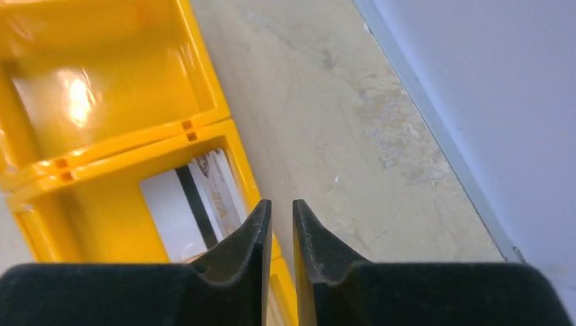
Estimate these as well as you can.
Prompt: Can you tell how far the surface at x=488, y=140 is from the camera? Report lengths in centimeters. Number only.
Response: 39.9

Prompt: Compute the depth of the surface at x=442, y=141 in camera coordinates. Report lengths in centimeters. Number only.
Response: 43.4

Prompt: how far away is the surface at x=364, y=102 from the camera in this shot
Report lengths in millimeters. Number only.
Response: 397

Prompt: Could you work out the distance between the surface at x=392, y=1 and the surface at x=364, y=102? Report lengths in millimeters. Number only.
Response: 118

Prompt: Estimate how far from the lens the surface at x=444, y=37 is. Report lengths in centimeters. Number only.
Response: 36.4

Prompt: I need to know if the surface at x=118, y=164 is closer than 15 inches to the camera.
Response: yes

